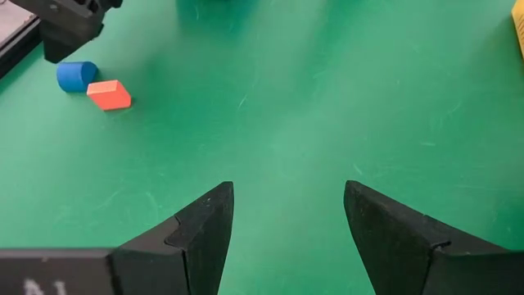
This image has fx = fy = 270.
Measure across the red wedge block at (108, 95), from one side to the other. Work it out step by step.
True size ≈ 3.4 cm
Edge pixels: (107, 80), (110, 110)
Size in pixels = √((110 - 107)² + (110 - 80)²) = 30 px
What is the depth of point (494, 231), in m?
0.225
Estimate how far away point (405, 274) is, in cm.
6.7
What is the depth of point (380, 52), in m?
0.320
